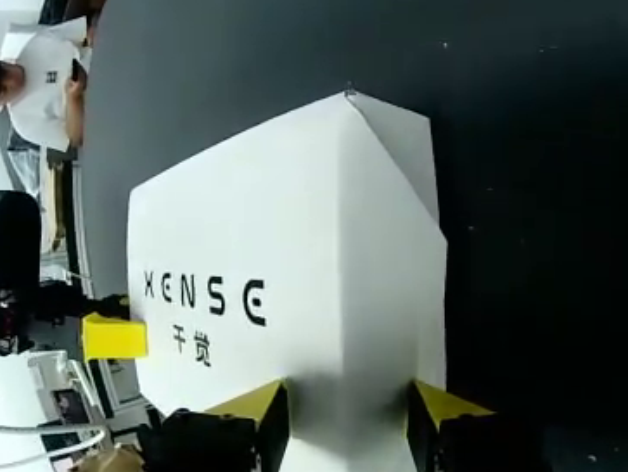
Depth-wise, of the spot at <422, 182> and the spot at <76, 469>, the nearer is the spot at <422, 182>.
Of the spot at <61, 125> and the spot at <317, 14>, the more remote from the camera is the spot at <61, 125>.
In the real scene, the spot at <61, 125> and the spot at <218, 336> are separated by 59 inches, point to point.
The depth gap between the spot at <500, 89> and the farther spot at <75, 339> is 3 inches.
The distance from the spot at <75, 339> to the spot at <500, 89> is 10 inches.
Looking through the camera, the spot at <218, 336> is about 5 inches away.
